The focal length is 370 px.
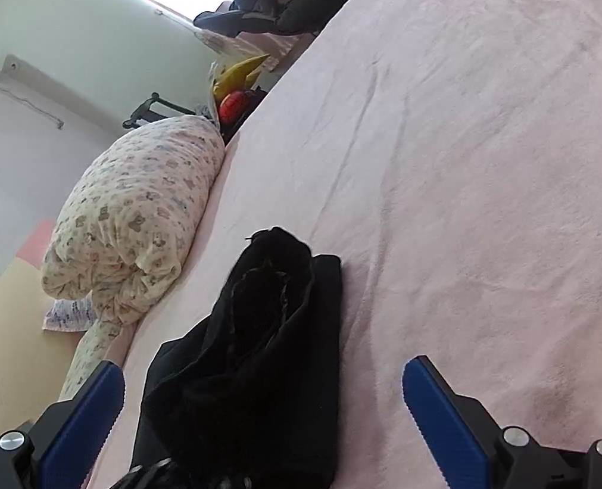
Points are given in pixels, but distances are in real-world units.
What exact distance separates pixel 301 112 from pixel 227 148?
684 mm

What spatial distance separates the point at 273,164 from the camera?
2.214ft

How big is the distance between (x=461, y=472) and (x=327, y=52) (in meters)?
0.912

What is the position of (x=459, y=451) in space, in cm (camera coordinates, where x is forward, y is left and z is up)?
(7.5, -4.1, -5.0)

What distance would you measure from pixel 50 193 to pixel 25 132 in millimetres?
685

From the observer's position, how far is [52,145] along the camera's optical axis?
2142 mm

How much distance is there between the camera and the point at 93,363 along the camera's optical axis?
2.811 ft

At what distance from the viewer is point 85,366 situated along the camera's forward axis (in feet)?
2.788

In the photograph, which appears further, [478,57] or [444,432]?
[478,57]

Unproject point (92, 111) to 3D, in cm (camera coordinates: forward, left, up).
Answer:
(252.1, 167.0, 111.5)

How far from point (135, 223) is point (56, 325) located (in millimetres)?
810

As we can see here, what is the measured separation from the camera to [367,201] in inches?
13.25

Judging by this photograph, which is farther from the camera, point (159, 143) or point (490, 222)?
point (159, 143)

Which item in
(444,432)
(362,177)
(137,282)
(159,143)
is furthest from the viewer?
(159,143)

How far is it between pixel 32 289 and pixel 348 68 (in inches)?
60.03

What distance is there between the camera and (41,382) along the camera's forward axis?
1.077m

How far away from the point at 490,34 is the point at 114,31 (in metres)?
2.768

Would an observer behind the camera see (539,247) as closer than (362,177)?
Yes

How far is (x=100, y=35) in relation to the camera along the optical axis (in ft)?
6.982

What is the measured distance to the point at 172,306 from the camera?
0.759m

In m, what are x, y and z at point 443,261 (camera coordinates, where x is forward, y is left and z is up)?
(0.211, -0.086, -0.010)

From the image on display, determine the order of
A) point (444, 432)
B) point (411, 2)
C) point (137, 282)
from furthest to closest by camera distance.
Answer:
point (137, 282) > point (411, 2) > point (444, 432)

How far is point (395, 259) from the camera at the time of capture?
25.4cm
